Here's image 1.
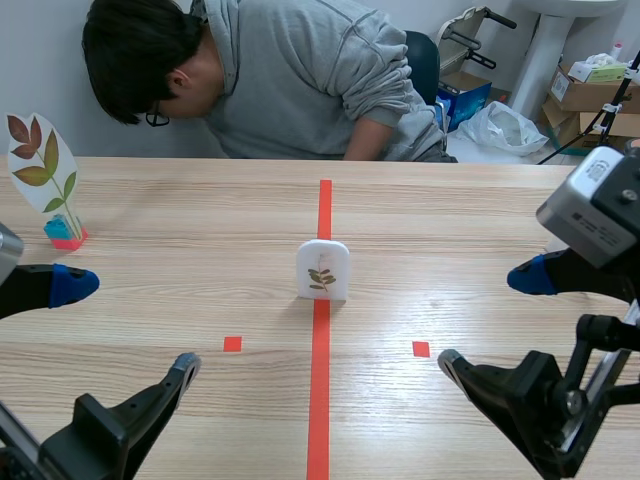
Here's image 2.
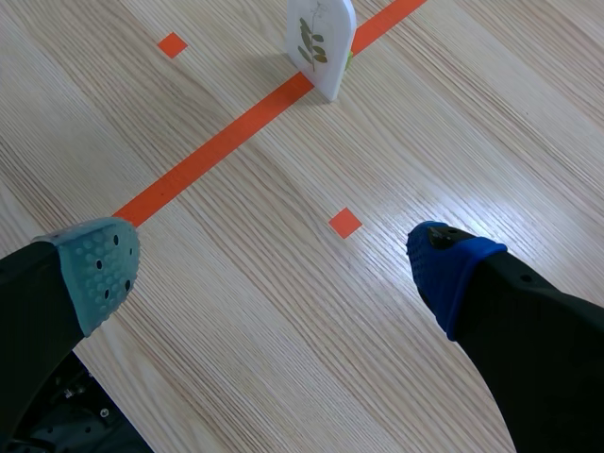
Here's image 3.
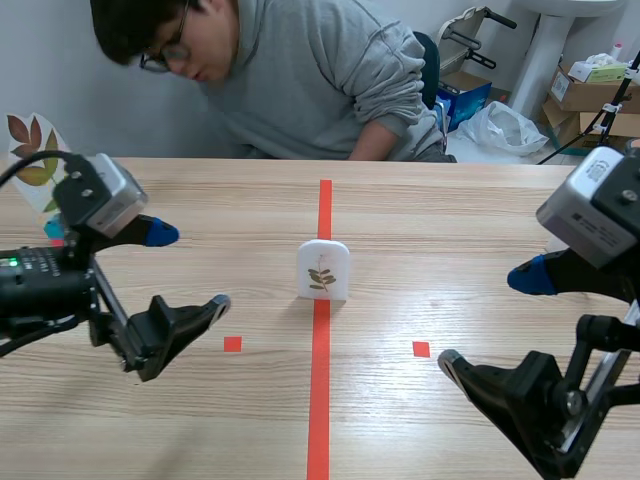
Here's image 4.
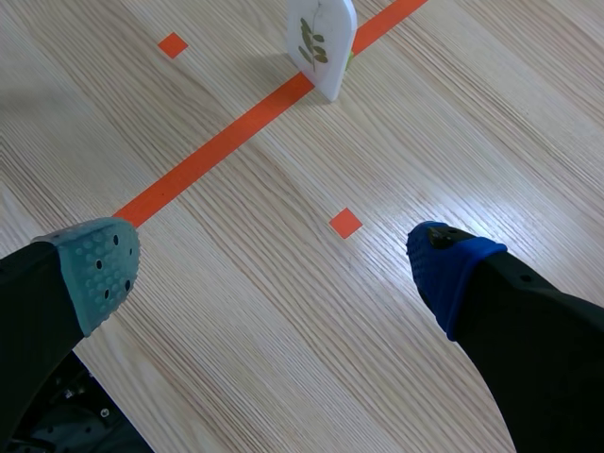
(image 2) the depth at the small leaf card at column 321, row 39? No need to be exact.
Around 0.27m

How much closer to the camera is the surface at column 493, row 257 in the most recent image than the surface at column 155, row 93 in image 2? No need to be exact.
0.23m

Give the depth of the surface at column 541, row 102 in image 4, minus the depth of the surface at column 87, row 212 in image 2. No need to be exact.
0.06m

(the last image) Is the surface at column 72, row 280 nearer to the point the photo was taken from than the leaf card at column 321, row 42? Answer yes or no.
Yes

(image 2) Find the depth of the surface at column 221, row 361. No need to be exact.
Around 0.26m

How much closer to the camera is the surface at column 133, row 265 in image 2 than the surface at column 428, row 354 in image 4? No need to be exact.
0.17m

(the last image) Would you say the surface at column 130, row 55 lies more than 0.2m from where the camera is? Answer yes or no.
Yes

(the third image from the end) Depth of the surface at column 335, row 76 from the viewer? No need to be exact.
Around 0.29m

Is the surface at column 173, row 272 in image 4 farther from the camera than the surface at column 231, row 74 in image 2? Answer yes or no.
No

